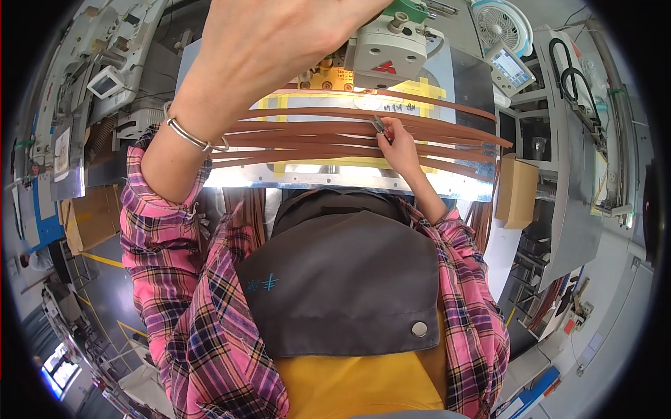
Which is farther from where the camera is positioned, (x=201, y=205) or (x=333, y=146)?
(x=201, y=205)

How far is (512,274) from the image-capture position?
1624mm

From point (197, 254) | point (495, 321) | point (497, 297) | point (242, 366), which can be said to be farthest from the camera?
point (497, 297)

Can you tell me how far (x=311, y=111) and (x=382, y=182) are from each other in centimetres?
23.5

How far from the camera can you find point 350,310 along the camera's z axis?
186mm

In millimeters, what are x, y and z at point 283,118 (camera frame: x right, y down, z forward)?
(-112, -217, 450)

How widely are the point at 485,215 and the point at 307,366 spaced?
3.579 ft

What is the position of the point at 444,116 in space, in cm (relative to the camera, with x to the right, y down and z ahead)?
(28.9, -24.8, 45.8)

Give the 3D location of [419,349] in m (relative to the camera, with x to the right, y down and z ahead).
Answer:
(0.079, 0.124, 0.155)

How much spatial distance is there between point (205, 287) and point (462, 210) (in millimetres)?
1039

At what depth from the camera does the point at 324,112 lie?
1.489 feet

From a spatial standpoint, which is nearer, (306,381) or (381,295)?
(306,381)

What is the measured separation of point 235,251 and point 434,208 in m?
0.370

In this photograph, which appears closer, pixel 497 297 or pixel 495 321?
pixel 495 321

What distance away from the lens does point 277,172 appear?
47.7 centimetres

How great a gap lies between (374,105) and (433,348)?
1.574 ft

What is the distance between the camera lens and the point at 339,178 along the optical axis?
0.488 m

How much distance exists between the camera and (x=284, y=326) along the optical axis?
17.2 cm

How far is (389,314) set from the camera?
0.592 feet

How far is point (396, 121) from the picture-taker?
1.266 feet

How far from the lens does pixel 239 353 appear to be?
0.137m

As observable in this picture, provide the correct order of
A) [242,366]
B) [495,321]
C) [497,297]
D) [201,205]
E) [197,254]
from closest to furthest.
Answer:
[242,366]
[495,321]
[197,254]
[201,205]
[497,297]

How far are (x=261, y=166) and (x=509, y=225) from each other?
1168mm
